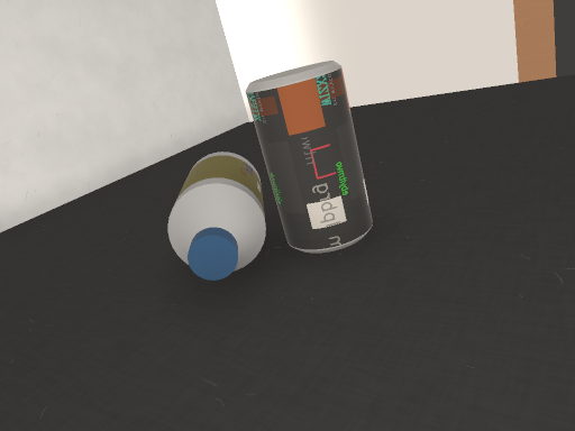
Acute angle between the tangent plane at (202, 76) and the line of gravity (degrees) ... 0
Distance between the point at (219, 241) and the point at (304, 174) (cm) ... 7.1
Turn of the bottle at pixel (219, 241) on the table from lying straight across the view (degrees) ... 85
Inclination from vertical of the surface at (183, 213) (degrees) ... 41
